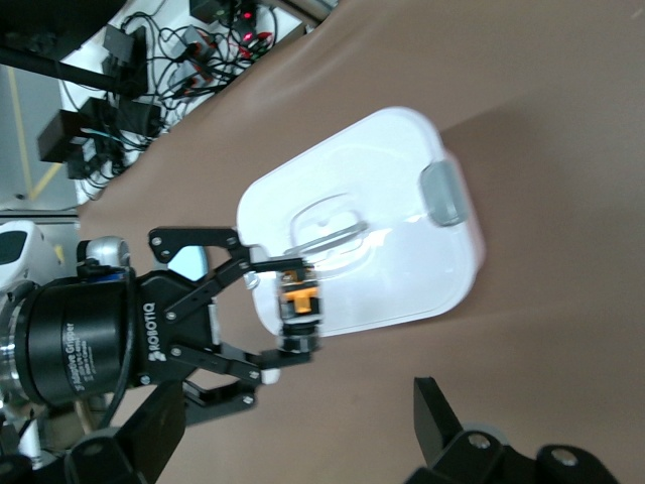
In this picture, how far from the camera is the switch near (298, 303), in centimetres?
28.7 cm
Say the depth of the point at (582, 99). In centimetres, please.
44.6 cm
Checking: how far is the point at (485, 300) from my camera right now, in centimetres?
52.5 cm
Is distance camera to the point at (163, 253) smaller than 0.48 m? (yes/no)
Yes
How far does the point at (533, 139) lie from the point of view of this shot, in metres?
0.479 m
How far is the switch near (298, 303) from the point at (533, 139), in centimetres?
37.8 cm
